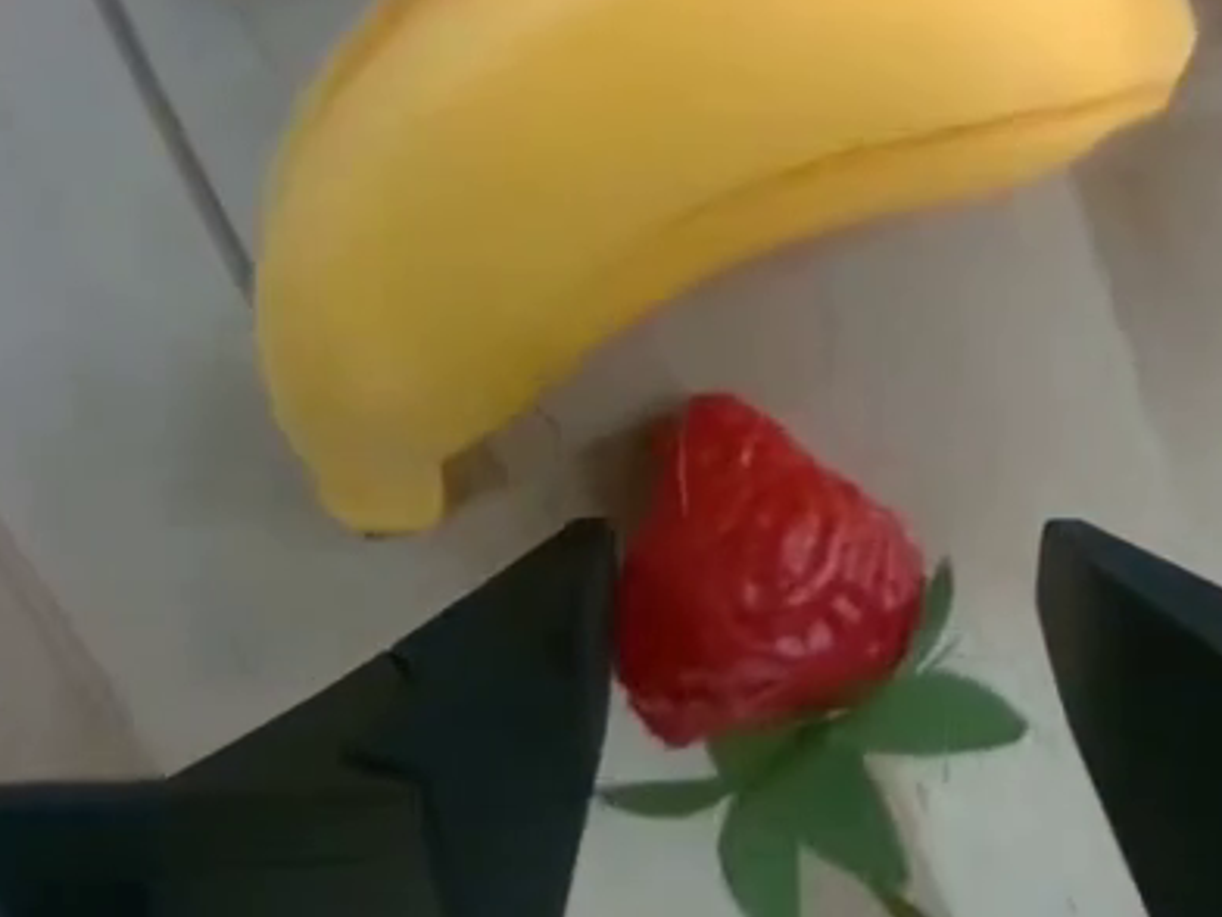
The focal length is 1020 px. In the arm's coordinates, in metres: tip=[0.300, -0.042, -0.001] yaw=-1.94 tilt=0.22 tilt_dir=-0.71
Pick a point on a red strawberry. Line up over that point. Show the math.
Red strawberry: at (765, 591)
Going straight down, the gripper lands at: (857, 567)
Error right in the picture ≈ -0.011 m
Error up in the picture ≈ 0.003 m
Picture right, in the arm's axes = (cos(yaw), sin(yaw)) = (cos(-1.94), sin(-1.94)) = (-0.361, -0.933)
Picture up, in the arm's axes = (-sin(yaw), cos(yaw)) = (0.933, -0.361)
Move = error right × picture right + error up × picture up = -0.011 × (-0.361, -0.933) + 0.003 × (0.933, -0.361) = (0.007, 0.009) m
Target = tip + move = (0.300, -0.042) + (0.007, 0.009) = (0.307, -0.033) m
Length of the move = √(0.007² + 0.009²) = 0.011 m
Lined up to begin with (within 0.02 m)? 0.011 < 0.02, so yes
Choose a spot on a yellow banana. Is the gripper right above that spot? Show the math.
Yellow banana: at (706, 116)
Going straight down, the gripper lands at: (857, 567)
Error right in the picture ≈ -0.016 m
Error up in the picture ≈ 0.045 m
Picture right, in the arm's axes = (cos(yaw), sin(yaw)) = (cos(-1.94), sin(-1.94)) = (-0.361, -0.933)
Picture up, in the arm's axes = (-sin(yaw), cos(yaw)) = (0.933, -0.361)
Move = error right × picture right + error up × picture up = -0.016 × (-0.361, -0.933) + 0.045 × (0.933, -0.361) = (0.048, -0.001) m
Target = tip + move = (0.300, -0.042) + (0.048, -0.001) = (0.348, -0.043) m
Length of the move = √(0.048² + (-0.001)²) = 0.048 m
Lined up (within 0.02 m)? 0.048 ≥ 0.02, so no
